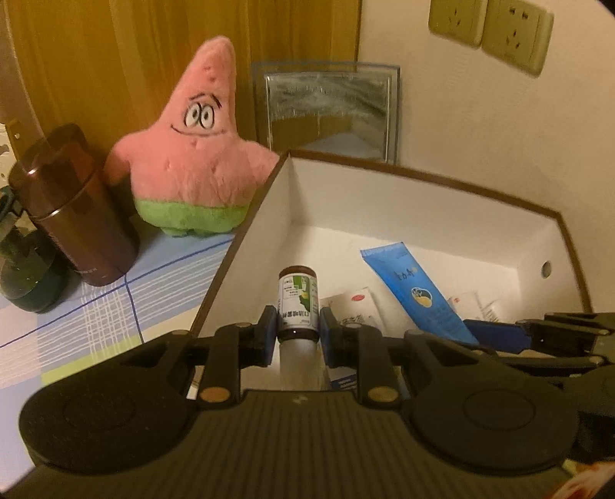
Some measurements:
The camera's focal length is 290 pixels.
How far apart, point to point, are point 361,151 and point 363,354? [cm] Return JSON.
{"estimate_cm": 38.3}
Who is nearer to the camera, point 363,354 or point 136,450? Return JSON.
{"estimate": "point 136,450"}
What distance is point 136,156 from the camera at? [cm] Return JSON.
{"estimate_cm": 28.4}
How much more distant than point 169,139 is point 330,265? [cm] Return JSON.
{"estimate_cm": 6.1}
